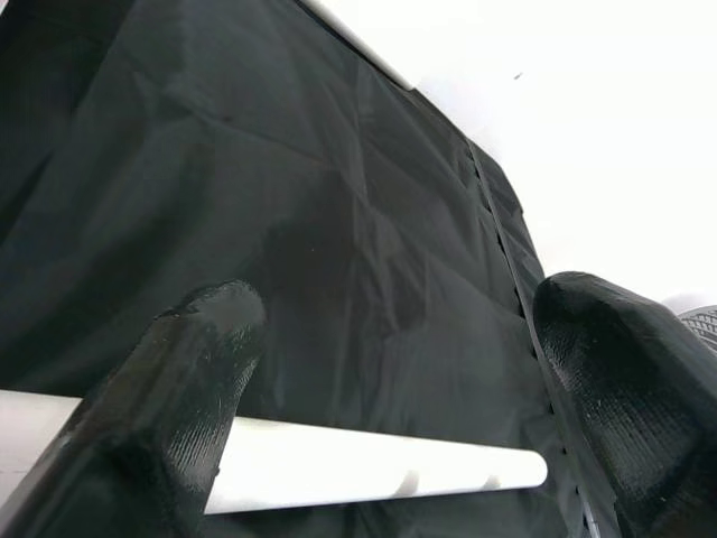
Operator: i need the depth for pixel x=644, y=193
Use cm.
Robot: 85.5 centimeters
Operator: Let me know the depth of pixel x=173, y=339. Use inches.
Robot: 2.6 inches
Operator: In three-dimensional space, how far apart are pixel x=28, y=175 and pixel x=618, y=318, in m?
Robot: 0.189 meters
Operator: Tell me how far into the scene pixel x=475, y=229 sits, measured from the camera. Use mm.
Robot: 508 millimeters
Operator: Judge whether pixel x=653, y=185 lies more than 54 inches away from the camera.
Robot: No
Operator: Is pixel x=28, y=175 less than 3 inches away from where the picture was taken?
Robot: No
